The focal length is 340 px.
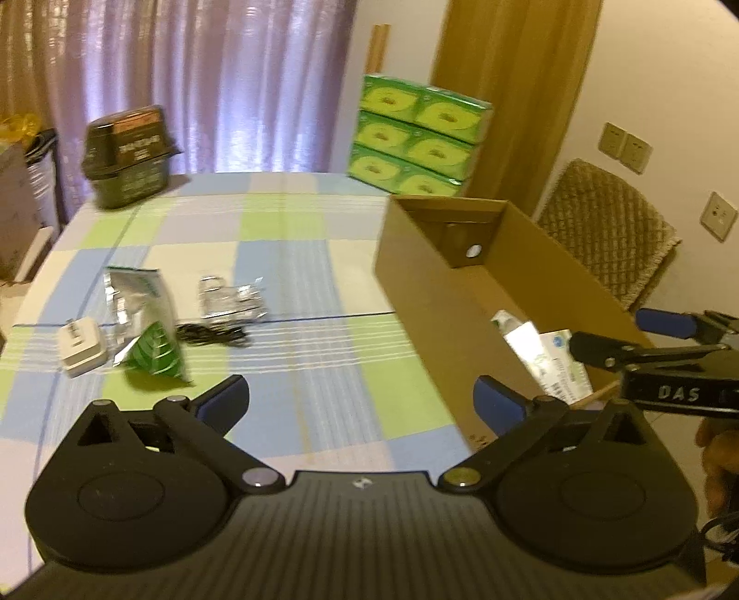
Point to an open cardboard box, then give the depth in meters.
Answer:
(415, 258), 0.381 meters

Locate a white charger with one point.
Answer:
[81,348]

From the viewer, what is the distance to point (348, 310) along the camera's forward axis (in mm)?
447

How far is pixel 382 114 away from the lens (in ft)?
2.138

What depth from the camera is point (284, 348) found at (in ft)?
1.250

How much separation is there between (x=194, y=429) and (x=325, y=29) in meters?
1.577

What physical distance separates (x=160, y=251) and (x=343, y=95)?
1.164 metres

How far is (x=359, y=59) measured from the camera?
107.7 centimetres

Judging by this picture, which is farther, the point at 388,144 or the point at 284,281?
the point at 388,144

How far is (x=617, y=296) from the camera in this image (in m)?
0.691

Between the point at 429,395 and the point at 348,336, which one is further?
the point at 348,336

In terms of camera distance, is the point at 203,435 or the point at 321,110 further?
the point at 321,110

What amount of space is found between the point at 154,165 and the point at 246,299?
38.2cm

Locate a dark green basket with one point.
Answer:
(127, 157)

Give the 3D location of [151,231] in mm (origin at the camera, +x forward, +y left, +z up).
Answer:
(497, 356, 109)

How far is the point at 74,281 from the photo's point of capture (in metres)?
0.378

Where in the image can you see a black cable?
(210,334)

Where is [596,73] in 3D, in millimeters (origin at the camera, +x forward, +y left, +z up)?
(681, -691, 657)

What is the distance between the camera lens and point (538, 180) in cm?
96.5

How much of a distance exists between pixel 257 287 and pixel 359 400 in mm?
209

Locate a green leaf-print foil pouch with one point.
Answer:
[148,332]

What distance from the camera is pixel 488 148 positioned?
836 millimetres
